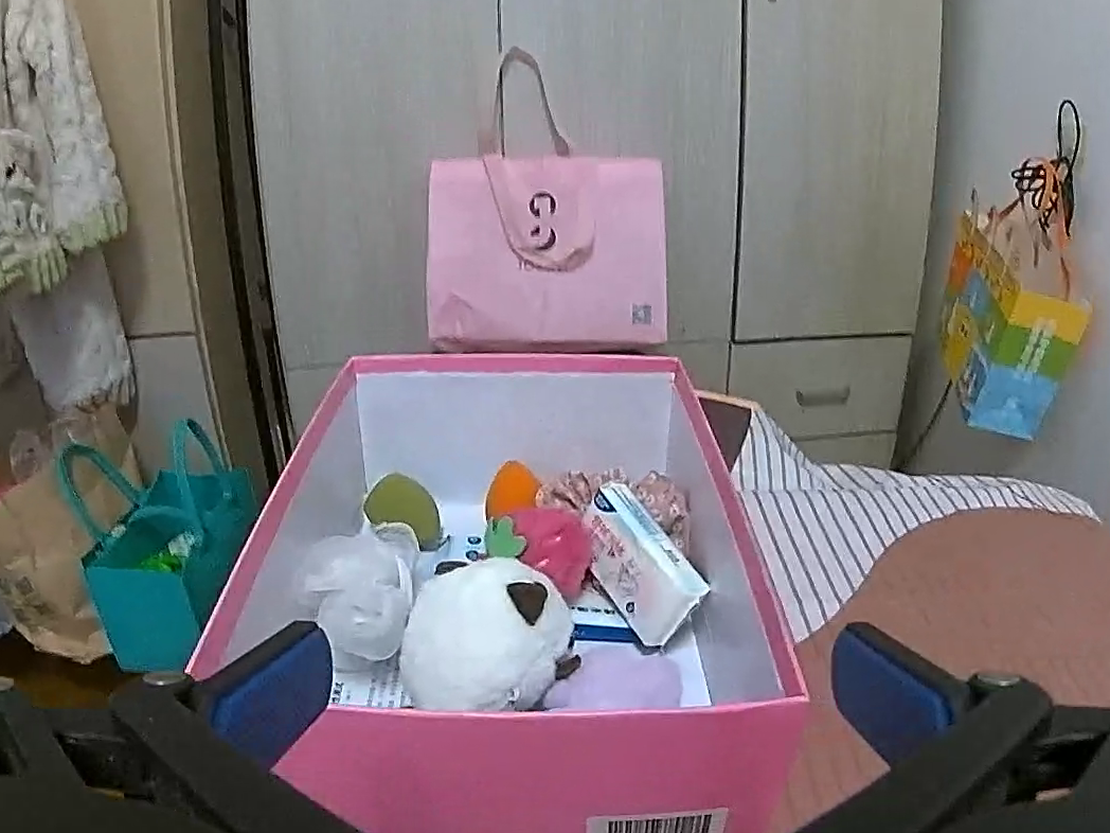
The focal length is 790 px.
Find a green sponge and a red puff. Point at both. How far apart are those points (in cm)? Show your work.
Green sponge: pixel (396, 496), depth ≈ 47.6 cm
Red puff: pixel (555, 534), depth ≈ 40.1 cm
Difference across the image ≈ 10.0 cm
Depth difference = 47.6 - 40.1 = 7.5 cm
Total distance = sqrt(difference across the image^2 + depth difference^2) = sqrt(10.0^2 + 7.5^2) = 12.5 cm
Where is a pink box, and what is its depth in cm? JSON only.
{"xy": [419, 779], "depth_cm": 23.9}
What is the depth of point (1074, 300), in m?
0.830
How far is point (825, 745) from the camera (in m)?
0.350
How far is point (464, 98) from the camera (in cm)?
102.2
